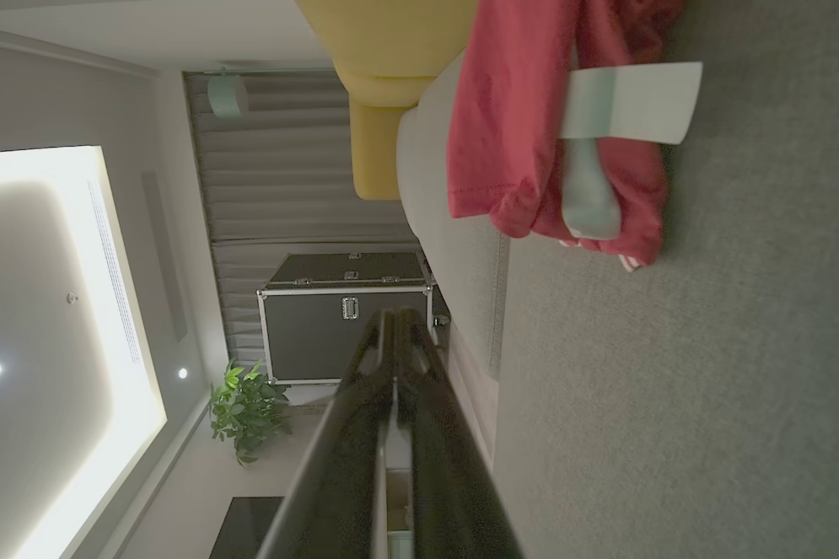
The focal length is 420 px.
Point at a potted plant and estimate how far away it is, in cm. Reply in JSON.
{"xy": [248, 412], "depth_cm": 336.6}
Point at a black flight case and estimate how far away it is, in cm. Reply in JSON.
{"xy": [345, 315], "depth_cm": 283.2}
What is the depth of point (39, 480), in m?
2.328
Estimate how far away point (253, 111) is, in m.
3.451
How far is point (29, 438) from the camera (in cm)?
228.4
